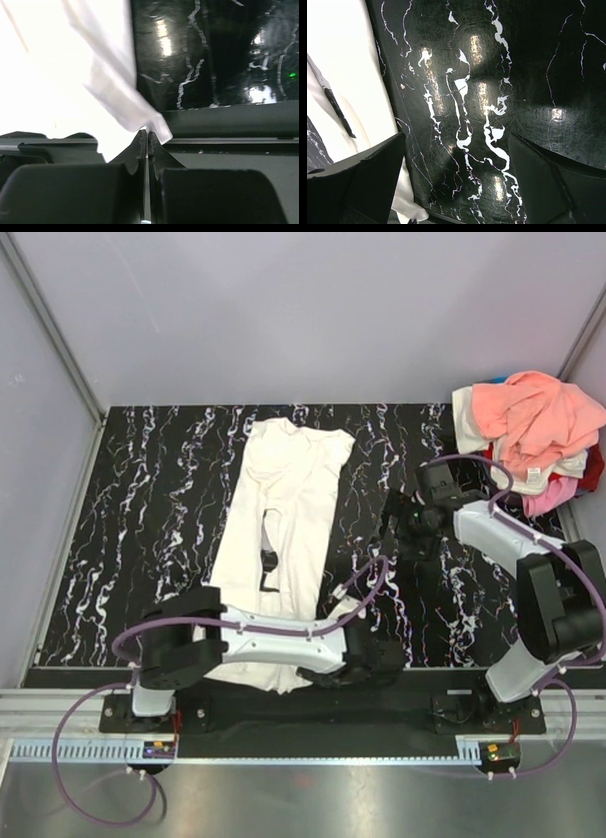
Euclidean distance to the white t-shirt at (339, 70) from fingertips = 203mm.
